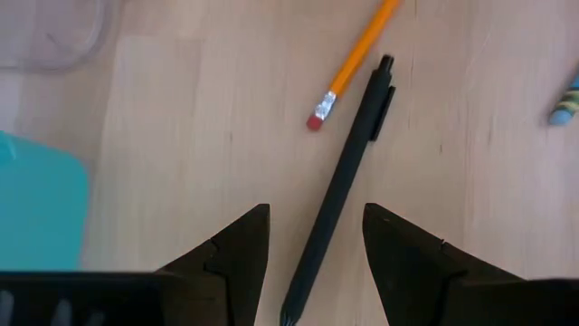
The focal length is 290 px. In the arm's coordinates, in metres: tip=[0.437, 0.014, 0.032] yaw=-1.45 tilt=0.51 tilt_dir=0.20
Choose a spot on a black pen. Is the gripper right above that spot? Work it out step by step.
Black pen: pixel (342, 181)
Spot straight below the gripper: (316, 216)
Offset right in the picture: about 0.012 m
Offset up in the picture: about 0.016 m
Picture right, in the arm's axes = (cos(yaw), sin(yaw)) = (cos(-1.45), sin(-1.45)) = (0.121, -0.993)
Picture up, in the arm's axes = (-sin(yaw), cos(yaw)) = (0.993, 0.121)
Move = offset right * picture right + offset up * picture up = 0.012 * (0.121, -0.993) + 0.016 * (0.993, 0.121) = (0.017, -0.010) m
Goal = tip + move = (0.437, 0.014) + (0.017, -0.010) = (0.454, 0.004) m
Length of the move = sqrt(0.017^2 + (-0.010)^2) = 0.01972 m
Lined up (within 0.02 m)? 0.01972 < 0.02, so yes
